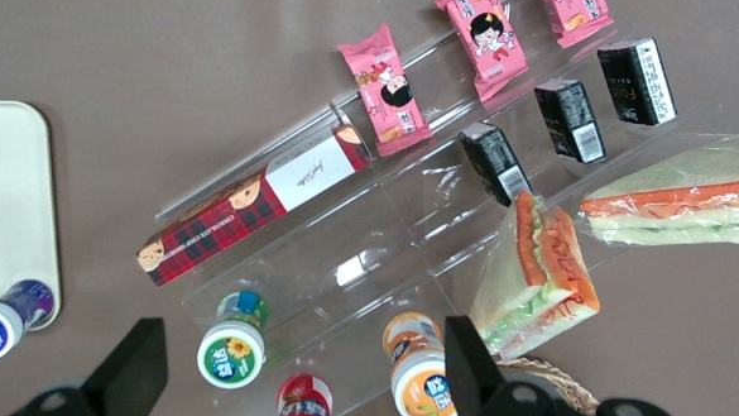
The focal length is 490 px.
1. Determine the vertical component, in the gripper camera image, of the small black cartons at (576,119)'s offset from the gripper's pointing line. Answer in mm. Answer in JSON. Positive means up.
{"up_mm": 50}
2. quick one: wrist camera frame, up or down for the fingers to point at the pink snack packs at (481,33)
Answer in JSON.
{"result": "up"}
